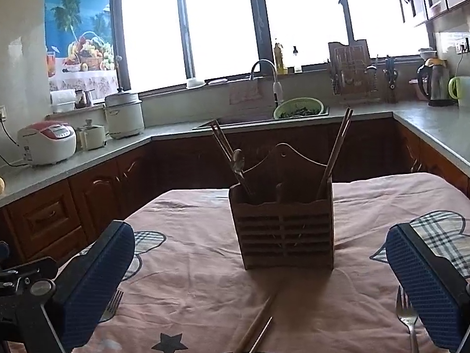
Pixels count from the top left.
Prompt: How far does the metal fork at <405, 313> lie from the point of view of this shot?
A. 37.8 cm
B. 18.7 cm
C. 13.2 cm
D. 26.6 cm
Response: D

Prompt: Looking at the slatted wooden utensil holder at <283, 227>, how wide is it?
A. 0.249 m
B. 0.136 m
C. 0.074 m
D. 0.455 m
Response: B

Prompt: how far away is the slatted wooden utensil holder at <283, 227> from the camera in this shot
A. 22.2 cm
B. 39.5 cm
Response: B

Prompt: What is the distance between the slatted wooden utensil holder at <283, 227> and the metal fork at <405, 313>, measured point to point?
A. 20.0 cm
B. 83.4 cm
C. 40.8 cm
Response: A

